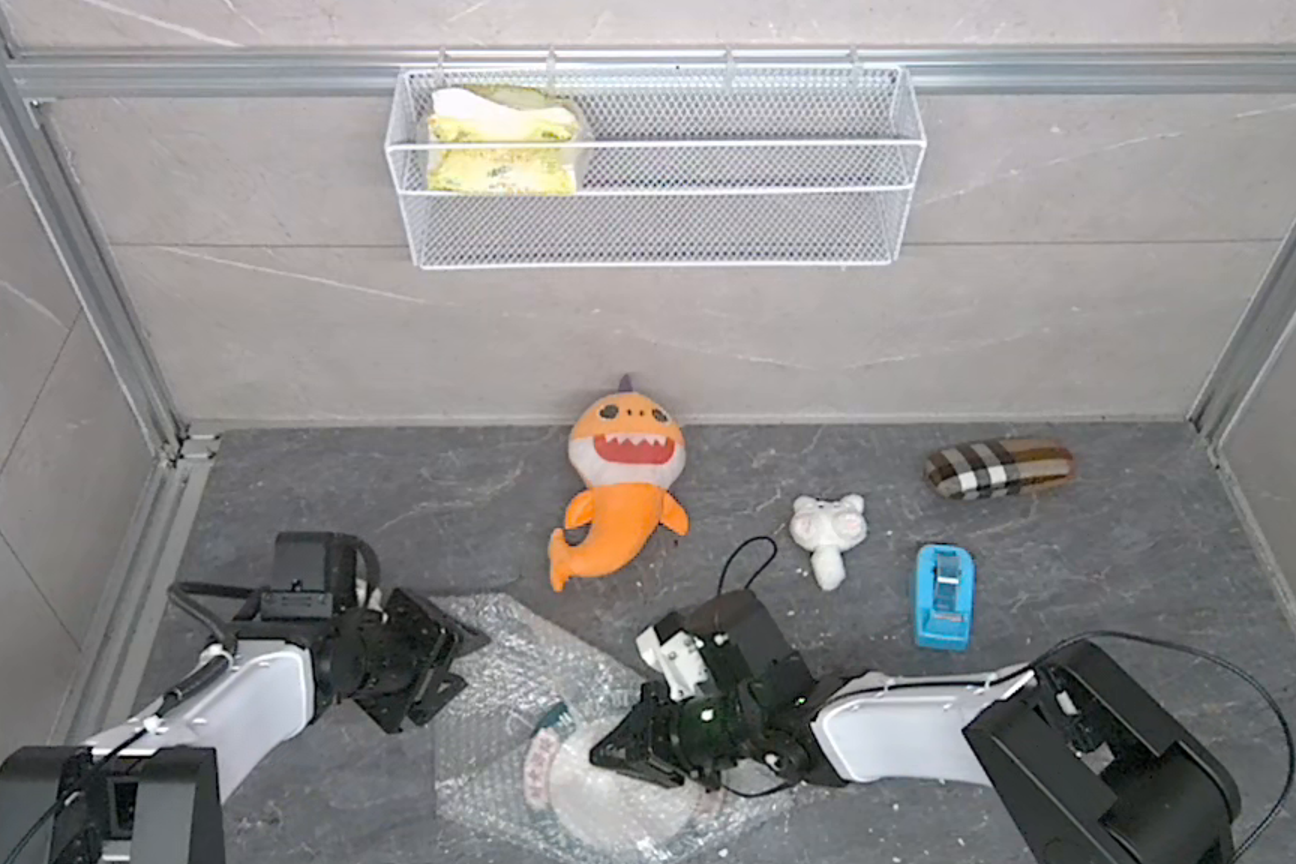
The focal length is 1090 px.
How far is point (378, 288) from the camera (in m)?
1.124
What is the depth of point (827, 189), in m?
0.894
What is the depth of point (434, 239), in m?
0.980
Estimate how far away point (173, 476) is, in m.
1.227
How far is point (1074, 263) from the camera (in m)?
1.099
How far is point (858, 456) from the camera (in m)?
1.206
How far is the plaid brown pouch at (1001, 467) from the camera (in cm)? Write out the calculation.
Opposite edges: (923, 467), (1079, 467)
Actual size: about 17.0 cm
Size in the image = 1079 - 923 = 156 px
Depth = focal length * actual size / size in the image = 1090 * 17.0 / 156 = 118.8 cm
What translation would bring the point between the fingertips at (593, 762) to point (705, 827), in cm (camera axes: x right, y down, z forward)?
9.5, 4.3, -4.8
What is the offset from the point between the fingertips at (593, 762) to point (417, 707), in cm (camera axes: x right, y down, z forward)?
-13.4, -6.5, -9.8
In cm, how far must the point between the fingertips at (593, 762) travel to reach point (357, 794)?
20.7
